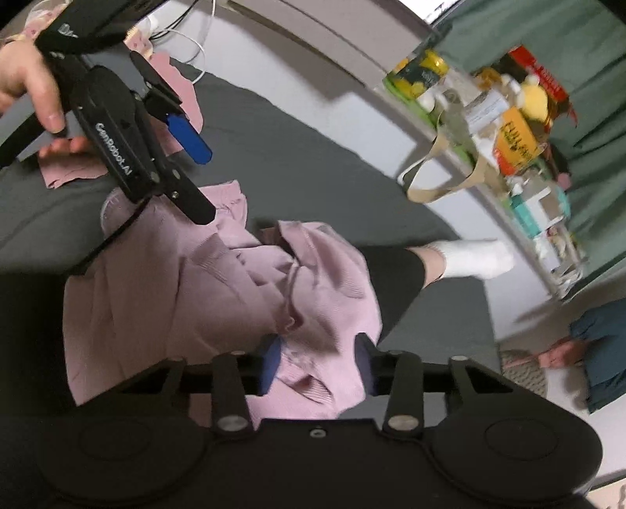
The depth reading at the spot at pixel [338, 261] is 24.5 cm.
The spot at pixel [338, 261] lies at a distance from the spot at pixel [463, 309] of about 44.4 cm.
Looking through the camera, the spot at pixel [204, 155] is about 24.4 cm away.
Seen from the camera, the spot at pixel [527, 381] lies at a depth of 125.2 cm.
